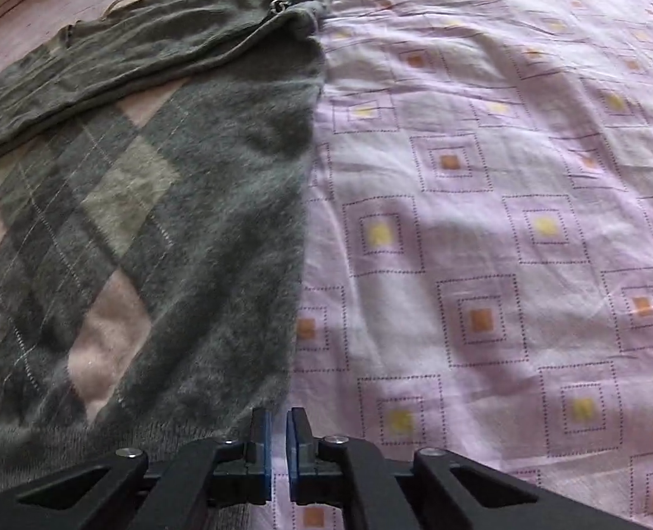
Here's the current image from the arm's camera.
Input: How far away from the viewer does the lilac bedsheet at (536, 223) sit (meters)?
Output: It's about 0.196 meters away.
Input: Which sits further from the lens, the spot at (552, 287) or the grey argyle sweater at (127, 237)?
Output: It's the grey argyle sweater at (127, 237).
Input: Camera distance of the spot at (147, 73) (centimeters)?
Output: Estimated at 29.4 centimeters.
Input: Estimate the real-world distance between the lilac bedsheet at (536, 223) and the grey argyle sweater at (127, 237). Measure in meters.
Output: ~0.219 meters
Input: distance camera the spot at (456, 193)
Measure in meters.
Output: The depth is 0.213 meters.
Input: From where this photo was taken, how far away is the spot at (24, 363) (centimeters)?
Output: 21.9 centimeters or so.
